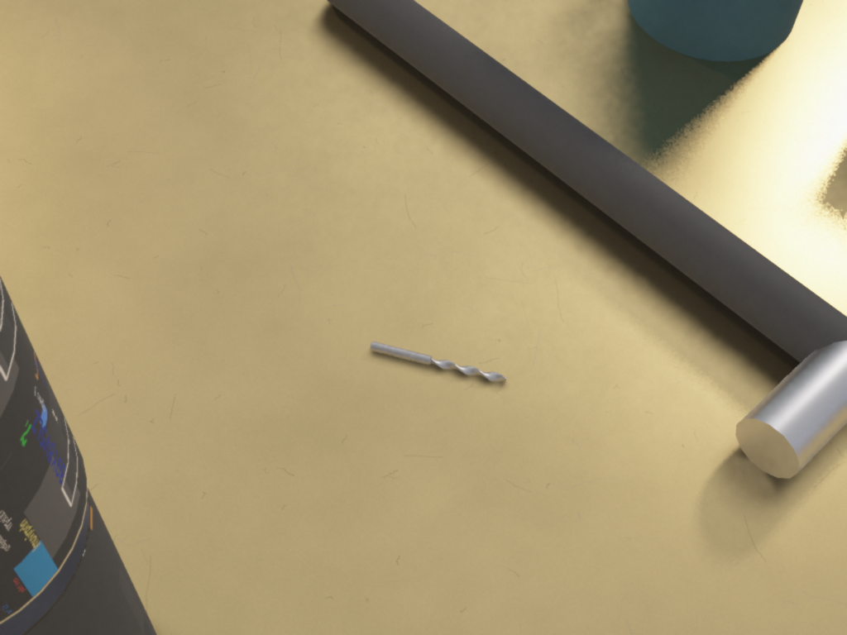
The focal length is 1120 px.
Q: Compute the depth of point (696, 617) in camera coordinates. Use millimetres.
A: The camera is 381 millimetres from point (696, 617).
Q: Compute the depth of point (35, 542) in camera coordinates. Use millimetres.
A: The camera is 235 millimetres from point (35, 542).
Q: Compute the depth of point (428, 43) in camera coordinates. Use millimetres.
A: The camera is 506 millimetres from point (428, 43).
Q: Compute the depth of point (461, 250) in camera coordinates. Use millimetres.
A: The camera is 468 millimetres from point (461, 250).
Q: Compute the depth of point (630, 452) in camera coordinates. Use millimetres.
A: The camera is 416 millimetres from point (630, 452).
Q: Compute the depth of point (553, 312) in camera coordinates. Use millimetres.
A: The camera is 451 millimetres from point (553, 312).
